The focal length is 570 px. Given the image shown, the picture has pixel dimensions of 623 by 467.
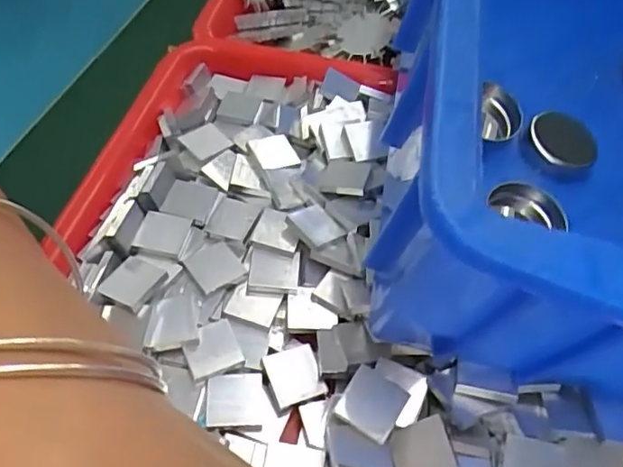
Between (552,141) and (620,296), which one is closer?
(620,296)

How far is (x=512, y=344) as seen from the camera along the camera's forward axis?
169mm

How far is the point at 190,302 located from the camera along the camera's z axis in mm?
235

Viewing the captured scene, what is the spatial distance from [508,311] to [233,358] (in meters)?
0.112

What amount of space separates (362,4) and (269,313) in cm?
24.4

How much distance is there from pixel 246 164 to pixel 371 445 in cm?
14.5

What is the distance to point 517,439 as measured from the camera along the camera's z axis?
0.190m

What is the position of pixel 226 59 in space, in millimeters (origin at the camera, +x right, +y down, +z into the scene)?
(-50, -103, 336)

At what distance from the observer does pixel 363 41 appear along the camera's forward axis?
35.0cm

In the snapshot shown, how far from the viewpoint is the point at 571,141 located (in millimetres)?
248

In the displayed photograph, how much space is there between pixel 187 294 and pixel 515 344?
13.2 centimetres

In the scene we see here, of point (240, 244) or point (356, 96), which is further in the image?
point (356, 96)

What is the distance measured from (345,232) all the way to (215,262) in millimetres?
59

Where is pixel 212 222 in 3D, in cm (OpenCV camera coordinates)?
(-4.5, -0.5, 25.4)

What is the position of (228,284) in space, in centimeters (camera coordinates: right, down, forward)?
(-3.5, 2.2, 24.1)

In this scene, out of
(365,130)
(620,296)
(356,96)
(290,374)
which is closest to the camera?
(620,296)

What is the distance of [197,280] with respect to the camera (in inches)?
9.38

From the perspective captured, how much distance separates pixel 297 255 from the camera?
248 mm

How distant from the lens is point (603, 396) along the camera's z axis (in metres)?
0.197

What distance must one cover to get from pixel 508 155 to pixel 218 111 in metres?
0.155

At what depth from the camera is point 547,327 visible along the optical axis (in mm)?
156

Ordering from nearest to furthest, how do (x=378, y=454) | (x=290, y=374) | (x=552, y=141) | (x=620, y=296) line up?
(x=620, y=296), (x=378, y=454), (x=290, y=374), (x=552, y=141)

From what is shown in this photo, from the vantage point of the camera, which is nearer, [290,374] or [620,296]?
[620,296]
